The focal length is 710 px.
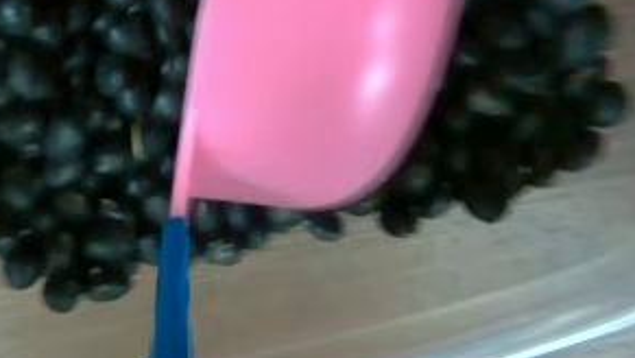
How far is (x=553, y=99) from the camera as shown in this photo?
0.513ft

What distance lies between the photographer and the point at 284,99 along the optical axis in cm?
11.9

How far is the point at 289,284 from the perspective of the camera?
0.207 meters

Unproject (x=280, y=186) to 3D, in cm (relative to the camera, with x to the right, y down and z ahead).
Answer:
(-0.7, 0.1, 12.6)

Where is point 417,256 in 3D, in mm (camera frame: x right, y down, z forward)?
(28, 22, 214)

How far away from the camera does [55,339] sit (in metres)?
0.195

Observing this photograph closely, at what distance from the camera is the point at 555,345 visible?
241 millimetres

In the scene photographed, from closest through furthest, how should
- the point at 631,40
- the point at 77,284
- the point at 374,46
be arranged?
the point at 374,46, the point at 77,284, the point at 631,40

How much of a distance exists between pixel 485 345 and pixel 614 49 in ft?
0.311

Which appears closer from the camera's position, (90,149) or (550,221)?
(90,149)

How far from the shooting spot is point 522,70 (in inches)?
6.00

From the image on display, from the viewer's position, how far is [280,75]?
11.7 centimetres

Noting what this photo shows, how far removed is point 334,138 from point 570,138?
0.189 ft

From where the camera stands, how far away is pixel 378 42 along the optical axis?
120 millimetres

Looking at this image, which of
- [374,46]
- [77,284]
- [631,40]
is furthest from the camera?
[631,40]

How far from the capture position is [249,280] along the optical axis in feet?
0.667

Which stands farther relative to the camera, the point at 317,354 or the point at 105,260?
the point at 317,354

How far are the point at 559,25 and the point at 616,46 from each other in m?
0.060

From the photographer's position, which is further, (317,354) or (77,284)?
(317,354)

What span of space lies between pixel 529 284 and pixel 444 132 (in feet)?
0.295

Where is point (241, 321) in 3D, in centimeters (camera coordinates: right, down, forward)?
(-2.3, 4.2, 20.8)

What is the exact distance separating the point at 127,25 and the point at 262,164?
0.131 feet

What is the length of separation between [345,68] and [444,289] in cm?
11.8
